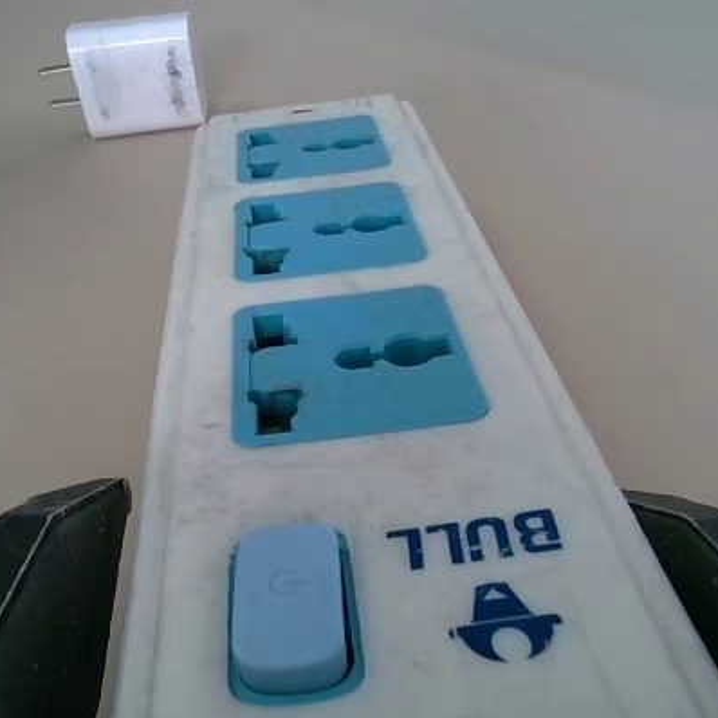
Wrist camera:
If the pale blue switch gets picked up only if it is not closer to the camera than the white charger, does the pale blue switch get picked up?
(A) yes
(B) no
=> (B) no
Is a left pan the correct fix for the white charger being off-centre?
(A) no
(B) yes
=> (B) yes
To avoid crossing, the arm entering from the image's left edge should take which object, the white charger or the pale blue switch?
(A) the pale blue switch
(B) the white charger
=> (B) the white charger
Moving straight from the camera at a steady speed, which of the pale blue switch or the white charger would be reached later?
(A) the pale blue switch
(B) the white charger
=> (B) the white charger
